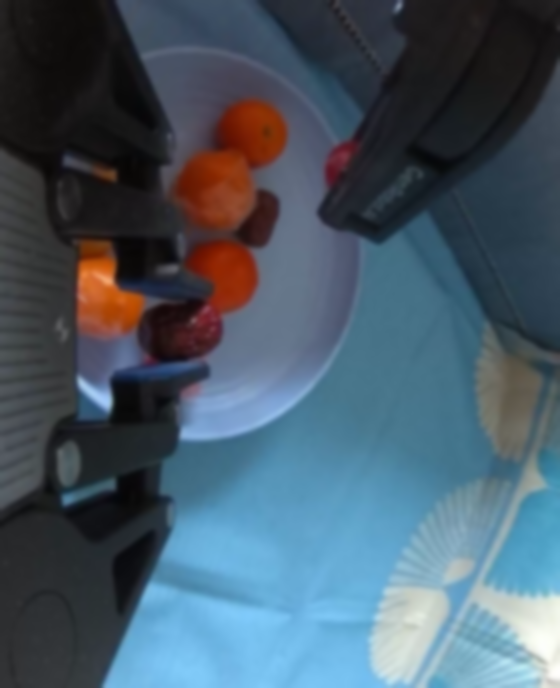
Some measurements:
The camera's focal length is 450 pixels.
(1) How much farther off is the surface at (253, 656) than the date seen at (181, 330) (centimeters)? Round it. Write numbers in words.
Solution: Fifteen centimetres
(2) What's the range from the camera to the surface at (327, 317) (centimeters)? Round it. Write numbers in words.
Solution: Twenty-seven centimetres
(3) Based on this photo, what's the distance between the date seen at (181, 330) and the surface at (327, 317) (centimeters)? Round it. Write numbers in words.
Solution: Sixteen centimetres
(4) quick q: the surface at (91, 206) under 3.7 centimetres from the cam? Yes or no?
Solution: No
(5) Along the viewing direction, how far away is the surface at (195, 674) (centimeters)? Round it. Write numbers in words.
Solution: Twenty-five centimetres
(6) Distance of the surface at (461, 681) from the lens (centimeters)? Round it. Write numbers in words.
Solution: Thirty-nine centimetres
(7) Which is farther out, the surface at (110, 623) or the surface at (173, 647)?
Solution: The surface at (173, 647)
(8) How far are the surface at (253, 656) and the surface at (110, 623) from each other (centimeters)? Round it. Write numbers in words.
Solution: Twenty-nine centimetres
